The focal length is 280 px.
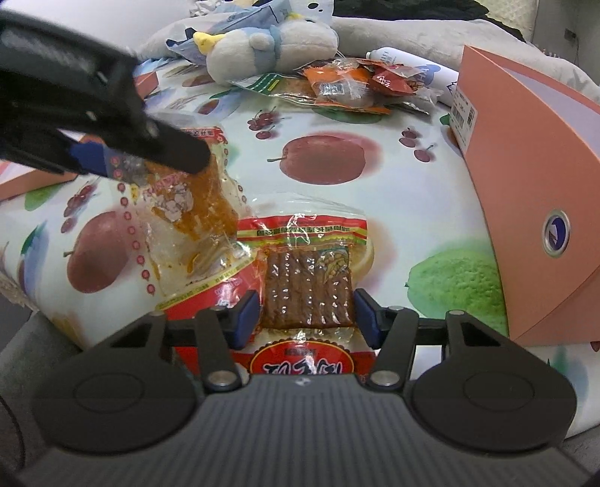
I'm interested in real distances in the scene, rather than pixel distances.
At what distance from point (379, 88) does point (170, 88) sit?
1.261ft

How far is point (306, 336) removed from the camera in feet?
0.414

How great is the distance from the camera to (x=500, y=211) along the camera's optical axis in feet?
0.584

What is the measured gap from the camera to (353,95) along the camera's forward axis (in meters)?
0.306

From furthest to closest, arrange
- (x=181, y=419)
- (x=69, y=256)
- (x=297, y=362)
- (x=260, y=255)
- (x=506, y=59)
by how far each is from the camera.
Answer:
1. (x=506, y=59)
2. (x=69, y=256)
3. (x=260, y=255)
4. (x=297, y=362)
5. (x=181, y=419)

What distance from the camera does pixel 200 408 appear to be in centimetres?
4.5

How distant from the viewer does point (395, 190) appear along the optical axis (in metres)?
0.235

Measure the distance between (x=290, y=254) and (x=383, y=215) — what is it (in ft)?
0.308

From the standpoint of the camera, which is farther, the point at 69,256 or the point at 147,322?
the point at 69,256

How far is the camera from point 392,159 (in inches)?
10.46

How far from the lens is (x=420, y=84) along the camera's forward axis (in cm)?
32.9

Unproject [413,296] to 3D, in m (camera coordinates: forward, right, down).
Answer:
(0.168, 0.071, 0.042)

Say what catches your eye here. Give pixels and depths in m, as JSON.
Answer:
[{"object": "salmon box", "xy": [525, 180], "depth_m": 0.142}, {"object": "fruit-print cloth", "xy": [394, 210], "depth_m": 0.219}]

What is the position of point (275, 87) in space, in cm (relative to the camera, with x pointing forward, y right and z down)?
(35.1, -4.1, -20.1)

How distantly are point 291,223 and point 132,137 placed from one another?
0.113 m

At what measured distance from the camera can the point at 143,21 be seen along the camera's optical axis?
3.186 feet

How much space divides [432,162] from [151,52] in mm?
844

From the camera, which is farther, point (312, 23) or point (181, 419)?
point (312, 23)
